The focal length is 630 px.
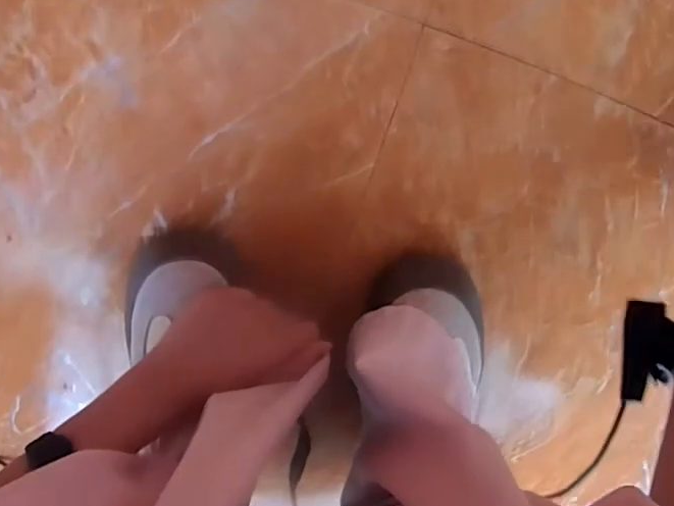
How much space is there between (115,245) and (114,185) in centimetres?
4.8

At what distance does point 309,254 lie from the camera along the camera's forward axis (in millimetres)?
455

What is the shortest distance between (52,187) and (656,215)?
47.8 cm

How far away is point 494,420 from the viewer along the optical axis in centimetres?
55.7

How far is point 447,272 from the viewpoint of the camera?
47.7cm

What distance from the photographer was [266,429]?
0.299 m

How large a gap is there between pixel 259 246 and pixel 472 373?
0.187m

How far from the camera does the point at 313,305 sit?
472mm

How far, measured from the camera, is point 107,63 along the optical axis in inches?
15.19

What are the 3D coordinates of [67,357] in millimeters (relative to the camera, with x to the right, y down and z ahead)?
(-222, 90, 484)

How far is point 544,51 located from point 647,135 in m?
0.116

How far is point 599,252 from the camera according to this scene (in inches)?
19.25

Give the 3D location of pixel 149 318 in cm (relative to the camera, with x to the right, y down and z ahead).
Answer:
(-12.6, 4.6, 41.3)

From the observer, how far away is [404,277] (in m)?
0.473

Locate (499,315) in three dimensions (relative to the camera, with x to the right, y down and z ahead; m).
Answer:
(0.133, 0.052, 0.503)

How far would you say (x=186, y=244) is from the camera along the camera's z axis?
447 millimetres

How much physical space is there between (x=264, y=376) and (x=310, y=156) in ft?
0.495
